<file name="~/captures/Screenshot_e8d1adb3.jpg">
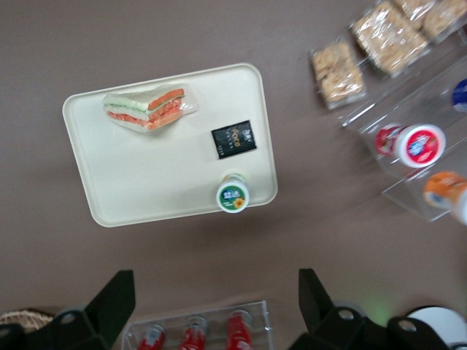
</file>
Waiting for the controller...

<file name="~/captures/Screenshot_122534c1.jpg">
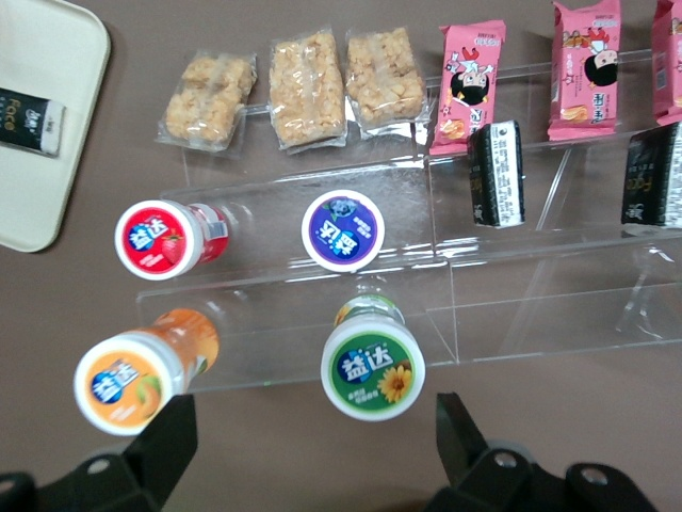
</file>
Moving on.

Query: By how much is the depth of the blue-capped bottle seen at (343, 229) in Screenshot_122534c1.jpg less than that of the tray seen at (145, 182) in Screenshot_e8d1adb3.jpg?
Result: 29.2 cm.
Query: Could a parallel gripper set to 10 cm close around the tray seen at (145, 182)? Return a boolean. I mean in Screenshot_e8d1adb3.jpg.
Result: False
